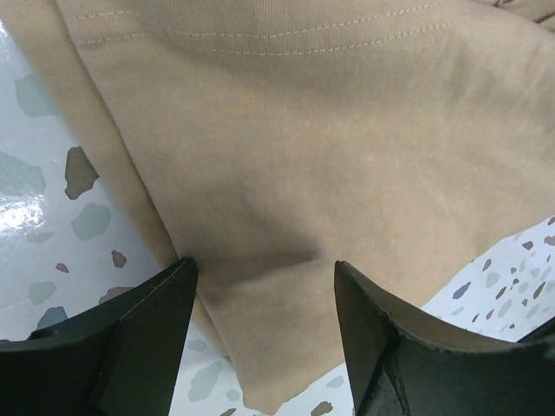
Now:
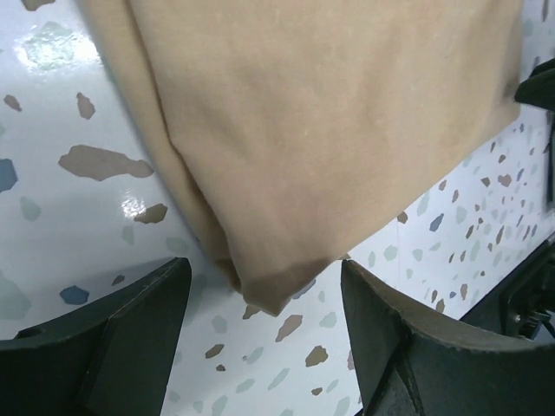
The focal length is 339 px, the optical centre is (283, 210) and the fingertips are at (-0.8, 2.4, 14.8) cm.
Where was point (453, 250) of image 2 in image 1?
[478, 311]
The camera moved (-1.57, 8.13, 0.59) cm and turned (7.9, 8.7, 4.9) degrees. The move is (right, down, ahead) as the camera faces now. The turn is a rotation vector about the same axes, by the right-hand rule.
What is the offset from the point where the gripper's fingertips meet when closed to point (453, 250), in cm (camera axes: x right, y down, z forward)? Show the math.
Same point in image 1: (478, 311)
Lens distortion: small
Corrected for the turn = (478, 311) rotated by (-7.9, -8.7, -4.9) degrees = (431, 340)
Parallax in y = 340 - 250 = 90 px
Pixels from centre = 340 - 210 = 130 px
Depth = (focal length · move down - pixels from centre · move ahead) / parallax = (339 · 8.13 - 130 · 0.59) / 90 = (2756.07 - 76.7) / 90 = 2679.37 / 90 = 29.8 cm
Right of the camera ≈ 15.1 cm
Down from the camera ≈ 3.6 cm
From the fingertips = (right, down, depth) - fingertips = (15.1, 3.6, 29.8) - (-0.8, 2.4, 14.8) = (15.9, 1.2, 15.0) cm
Would closing now pinch that exact spot? no
